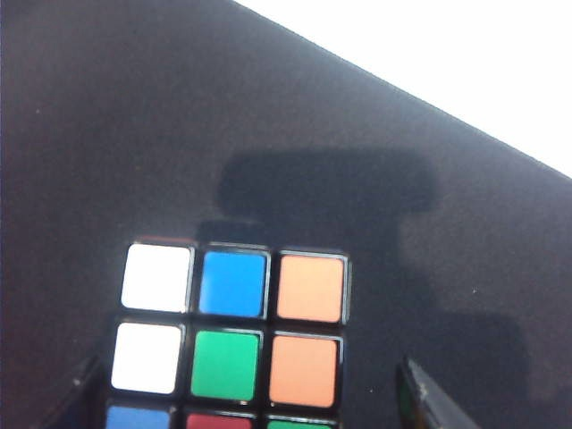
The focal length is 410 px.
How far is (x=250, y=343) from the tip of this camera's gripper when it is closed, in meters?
0.006

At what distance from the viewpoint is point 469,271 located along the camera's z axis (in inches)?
5.97

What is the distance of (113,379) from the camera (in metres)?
0.096

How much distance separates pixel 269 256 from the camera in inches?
3.89

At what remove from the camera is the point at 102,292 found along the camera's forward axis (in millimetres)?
157

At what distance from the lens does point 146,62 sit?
0.554ft

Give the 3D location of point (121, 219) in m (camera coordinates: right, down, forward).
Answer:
(-0.067, 0.002, 0.161)

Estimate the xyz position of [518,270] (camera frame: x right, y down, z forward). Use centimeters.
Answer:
(8.4, 2.1, 15.1)

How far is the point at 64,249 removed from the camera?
0.160 meters

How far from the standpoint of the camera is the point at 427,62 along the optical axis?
6.52 inches

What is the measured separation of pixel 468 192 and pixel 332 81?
0.225ft

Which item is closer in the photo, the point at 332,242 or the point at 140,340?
the point at 140,340

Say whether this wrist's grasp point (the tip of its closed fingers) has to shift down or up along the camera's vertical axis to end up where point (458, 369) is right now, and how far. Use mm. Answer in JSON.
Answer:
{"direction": "down", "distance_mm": 19}

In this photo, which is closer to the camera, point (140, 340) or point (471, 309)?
point (140, 340)

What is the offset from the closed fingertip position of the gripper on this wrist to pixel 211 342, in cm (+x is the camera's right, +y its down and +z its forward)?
(-1.0, -0.7, 0.1)

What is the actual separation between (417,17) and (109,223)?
15.0 centimetres

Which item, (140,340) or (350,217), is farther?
(350,217)

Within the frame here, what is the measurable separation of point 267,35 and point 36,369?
0.160 metres

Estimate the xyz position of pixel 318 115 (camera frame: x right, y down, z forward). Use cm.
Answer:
(1.1, -3.9, 16.2)

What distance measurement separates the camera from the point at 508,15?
16.7 cm

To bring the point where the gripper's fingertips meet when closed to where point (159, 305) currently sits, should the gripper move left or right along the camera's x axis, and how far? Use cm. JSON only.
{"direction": "left", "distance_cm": 2.3}

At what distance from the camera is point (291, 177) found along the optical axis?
0.523 feet

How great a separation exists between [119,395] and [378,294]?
0.305 feet

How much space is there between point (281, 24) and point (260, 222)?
0.273 feet

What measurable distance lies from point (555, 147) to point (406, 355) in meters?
0.099
